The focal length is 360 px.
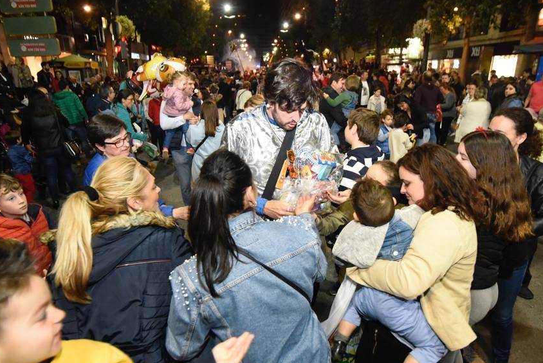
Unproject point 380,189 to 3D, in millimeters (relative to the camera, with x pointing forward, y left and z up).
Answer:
(2042, -617, -50)

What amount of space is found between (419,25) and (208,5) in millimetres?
36154

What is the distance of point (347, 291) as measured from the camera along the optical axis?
221 cm

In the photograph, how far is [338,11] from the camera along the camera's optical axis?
3669 cm

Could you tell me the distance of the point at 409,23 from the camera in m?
26.0

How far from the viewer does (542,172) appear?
2862mm

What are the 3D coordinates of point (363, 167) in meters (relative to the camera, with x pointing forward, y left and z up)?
(3.70, -0.95, 0.13)

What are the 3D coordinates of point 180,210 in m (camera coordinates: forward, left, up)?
(2.78, 0.70, -0.23)

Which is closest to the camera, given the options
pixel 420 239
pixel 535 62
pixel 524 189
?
pixel 420 239

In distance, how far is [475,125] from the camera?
6989 mm

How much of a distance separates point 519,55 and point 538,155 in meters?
22.7

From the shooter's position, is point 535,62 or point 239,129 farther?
point 535,62

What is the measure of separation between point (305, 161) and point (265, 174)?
324 millimetres

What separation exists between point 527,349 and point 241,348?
10.7 feet

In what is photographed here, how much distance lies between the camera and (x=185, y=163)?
6123 mm

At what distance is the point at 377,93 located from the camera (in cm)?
976

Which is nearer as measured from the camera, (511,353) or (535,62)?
(511,353)

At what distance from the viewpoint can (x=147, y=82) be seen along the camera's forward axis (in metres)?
7.53

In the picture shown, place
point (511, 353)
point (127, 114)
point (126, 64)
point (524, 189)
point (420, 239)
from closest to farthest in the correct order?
point (420, 239)
point (524, 189)
point (511, 353)
point (127, 114)
point (126, 64)

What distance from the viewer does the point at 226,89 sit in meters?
14.3

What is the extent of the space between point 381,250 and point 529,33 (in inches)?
931

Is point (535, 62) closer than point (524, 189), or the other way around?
point (524, 189)

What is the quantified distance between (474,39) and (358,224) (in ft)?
97.7
